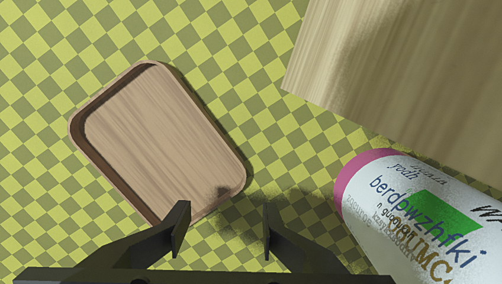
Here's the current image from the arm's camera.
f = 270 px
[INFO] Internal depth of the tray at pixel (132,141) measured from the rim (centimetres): 0.8 centimeters
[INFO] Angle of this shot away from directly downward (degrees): 15 deg
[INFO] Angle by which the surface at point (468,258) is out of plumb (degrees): 0 deg
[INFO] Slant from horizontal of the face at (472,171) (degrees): 90 deg
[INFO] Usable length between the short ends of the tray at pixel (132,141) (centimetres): 8.4 centimeters
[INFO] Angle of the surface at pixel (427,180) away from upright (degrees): 0 deg
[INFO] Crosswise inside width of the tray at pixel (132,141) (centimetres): 6.3 centimeters
